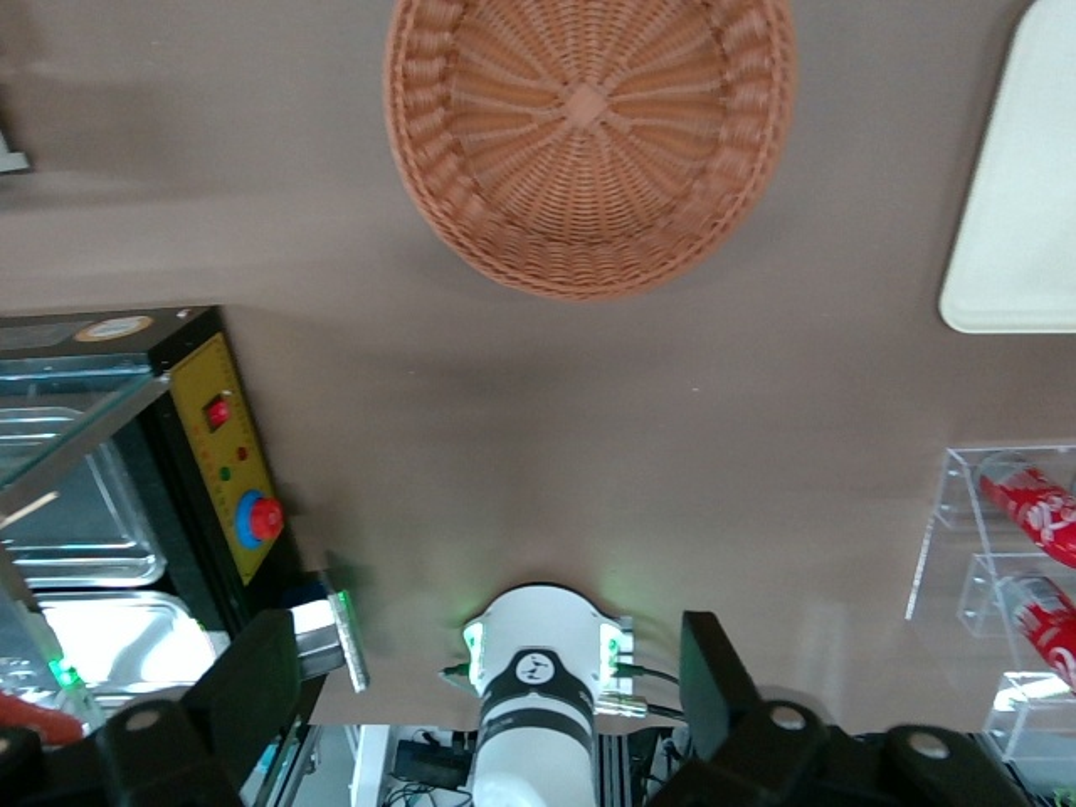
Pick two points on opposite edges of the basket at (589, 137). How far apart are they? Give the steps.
True size ≈ 28.7 cm
Edge pixels: (392, 149), (780, 149)
Apparent size = 780 - 392 = 388 px
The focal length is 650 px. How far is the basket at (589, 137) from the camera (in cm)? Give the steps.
Depth = focal length * true size / apparent size = 650 * 28.7 / 388 = 48.1 cm
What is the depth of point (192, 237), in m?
0.581
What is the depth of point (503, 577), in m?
0.756
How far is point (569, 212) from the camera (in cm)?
54.4
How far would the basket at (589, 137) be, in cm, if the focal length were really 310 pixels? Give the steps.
Depth = focal length * true size / apparent size = 310 * 28.7 / 388 = 22.9 cm
